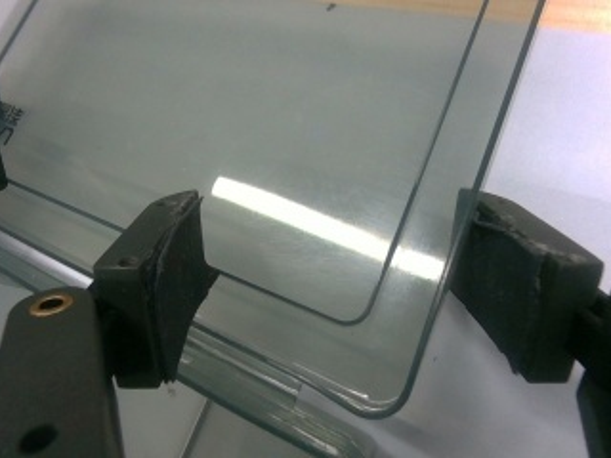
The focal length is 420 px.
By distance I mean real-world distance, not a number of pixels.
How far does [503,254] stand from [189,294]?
2.54 inches

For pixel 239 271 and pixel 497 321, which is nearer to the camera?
pixel 497 321

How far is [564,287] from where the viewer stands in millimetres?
66

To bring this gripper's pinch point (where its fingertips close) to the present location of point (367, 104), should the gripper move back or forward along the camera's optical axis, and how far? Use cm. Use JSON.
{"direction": "forward", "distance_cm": 2.0}

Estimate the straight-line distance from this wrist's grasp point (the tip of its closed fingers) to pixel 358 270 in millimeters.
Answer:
11

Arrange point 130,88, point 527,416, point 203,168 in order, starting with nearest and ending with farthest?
point 527,416 < point 203,168 < point 130,88

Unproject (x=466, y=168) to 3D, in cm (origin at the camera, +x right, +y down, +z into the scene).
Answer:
(4.5, -1.7, 11.7)

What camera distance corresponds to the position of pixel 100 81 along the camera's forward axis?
0.177 m

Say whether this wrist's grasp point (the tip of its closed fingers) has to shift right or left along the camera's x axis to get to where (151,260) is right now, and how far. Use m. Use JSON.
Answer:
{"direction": "left", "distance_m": 0.033}

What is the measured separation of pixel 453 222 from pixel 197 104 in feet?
0.333

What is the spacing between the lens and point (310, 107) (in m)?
0.139

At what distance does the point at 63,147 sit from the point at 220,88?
73 millimetres

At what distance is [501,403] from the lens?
0.321 feet

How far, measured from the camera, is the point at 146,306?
69mm

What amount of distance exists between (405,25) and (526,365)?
11.2cm

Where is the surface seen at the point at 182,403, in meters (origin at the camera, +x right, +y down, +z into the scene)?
(-0.035, 0.050, 0.117)

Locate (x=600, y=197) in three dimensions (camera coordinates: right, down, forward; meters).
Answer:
(0.074, -0.008, 0.105)

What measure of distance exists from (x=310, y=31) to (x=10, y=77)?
6.06 inches

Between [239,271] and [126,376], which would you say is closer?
[126,376]

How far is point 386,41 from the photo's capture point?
13.8 cm

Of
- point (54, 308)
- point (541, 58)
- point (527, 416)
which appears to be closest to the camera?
point (54, 308)

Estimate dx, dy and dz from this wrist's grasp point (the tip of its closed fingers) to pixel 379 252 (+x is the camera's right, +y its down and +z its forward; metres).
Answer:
(0.014, 0.000, 0.004)

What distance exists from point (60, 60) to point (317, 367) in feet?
0.603

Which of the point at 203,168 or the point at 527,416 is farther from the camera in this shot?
the point at 203,168

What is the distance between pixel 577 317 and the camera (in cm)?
6.8

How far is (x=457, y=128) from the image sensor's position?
0.121 metres

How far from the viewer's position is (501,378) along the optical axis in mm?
100
